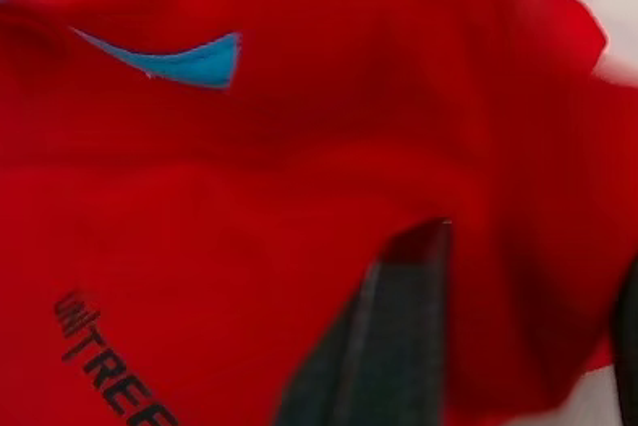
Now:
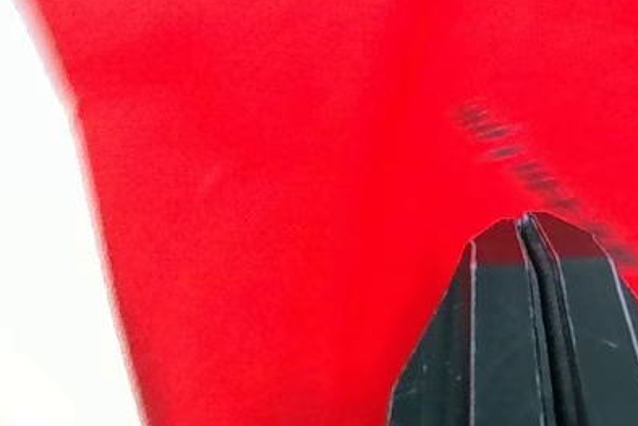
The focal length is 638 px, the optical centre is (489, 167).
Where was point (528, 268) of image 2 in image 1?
on the gripper
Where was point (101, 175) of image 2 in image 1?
out of view
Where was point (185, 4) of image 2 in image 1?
out of view
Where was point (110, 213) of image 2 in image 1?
out of view
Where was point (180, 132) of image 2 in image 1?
out of view
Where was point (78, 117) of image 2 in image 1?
out of view
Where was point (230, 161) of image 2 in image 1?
out of view
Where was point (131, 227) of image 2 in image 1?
out of view
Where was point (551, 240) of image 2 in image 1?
on the gripper
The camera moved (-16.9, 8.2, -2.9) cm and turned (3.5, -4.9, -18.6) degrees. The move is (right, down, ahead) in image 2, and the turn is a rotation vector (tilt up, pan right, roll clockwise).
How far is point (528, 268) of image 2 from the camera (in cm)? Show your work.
Same point in image 1: it moves with the camera, so can't triangulate
Depth by eye ≈ 7.4 cm
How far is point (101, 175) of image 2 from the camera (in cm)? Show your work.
Same point in image 1: out of view, so can't triangulate
Depth by eye ≈ 14.7 cm
